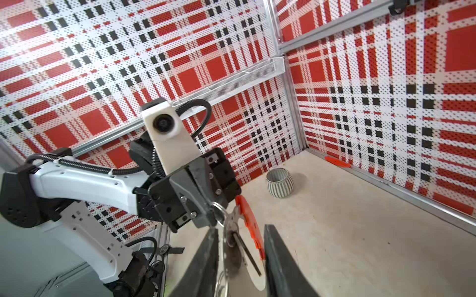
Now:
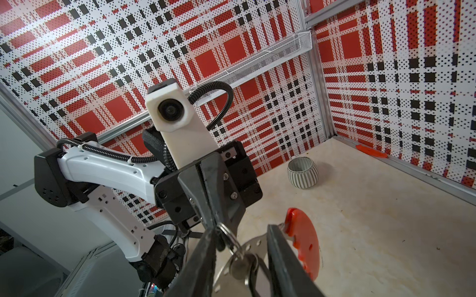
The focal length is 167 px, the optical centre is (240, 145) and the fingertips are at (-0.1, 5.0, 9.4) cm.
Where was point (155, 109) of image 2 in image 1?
[151, 122]
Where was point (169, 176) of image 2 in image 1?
[161, 180]
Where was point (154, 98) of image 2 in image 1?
[151, 113]
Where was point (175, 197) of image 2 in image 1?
[166, 198]
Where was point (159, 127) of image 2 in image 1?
[153, 137]
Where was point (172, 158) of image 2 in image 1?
[161, 165]
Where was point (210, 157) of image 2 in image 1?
[196, 161]
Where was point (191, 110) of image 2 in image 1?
[180, 123]
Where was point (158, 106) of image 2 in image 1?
[153, 120]
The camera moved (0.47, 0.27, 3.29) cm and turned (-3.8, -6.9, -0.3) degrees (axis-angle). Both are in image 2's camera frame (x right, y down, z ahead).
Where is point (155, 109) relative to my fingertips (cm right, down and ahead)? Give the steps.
Match in image 1: (151, 122)
Lens distortion: small
Without the rotation = (151, 122) rotated by (3.8, 6.9, 0.3) degrees = (175, 112)
Shift in x = 175 - 155 = 20 px
Pixels from centre = 175 - 240 = -65 px
Depth = (focal length * move right - pixels from centre * move ahead) / shift = (167 * 0.47 - (-65) * 3.29) / 20 = (78.49 - (-213.85)) / 20 = 292.34 / 20 = 14.6 cm
Right of the camera: about -7.5 cm
Down from the camera: about -3.0 cm
Offset = (right, down, depth) - fingertips = (-7.5, -3.0, 14.6) - (-0.1, 5.0, 9.4) = (-7.4, -8.0, 5.2) cm
Would closing now pinch that exact spot? no
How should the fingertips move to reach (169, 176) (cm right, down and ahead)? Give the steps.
Match in image 1: (161, 180)
Lens distortion: small
Without the rotation = (161, 180) rotated by (3.8, 6.9, 0.3) degrees = (185, 167)
Shift in x = 185 - 169 = 16 px
Pixels from centre = 185 - 240 = -55 px
Depth = (focal length * move right - pixels from centre * move ahead) / shift = (167 * 0.47 - (-55) * 3.29) / 16 = (78.49 - (-180.95)) / 16 = 259.44 / 16 = 16.2 cm
Right of the camera = (x - centre x) * depth / focal length = (169 - 240) * 16.2 / 167 = -6.9 cm
Down from the camera = (y - centre y) * depth / focal length = (176 - 145) * 16.2 / 167 = 3.0 cm
Offset = (right, down, depth) - fingertips = (-6.9, 3.0, 16.2) - (-0.1, 5.0, 9.4) = (-6.8, -2.0, 6.8) cm
Would closing now pinch that exact spot? no
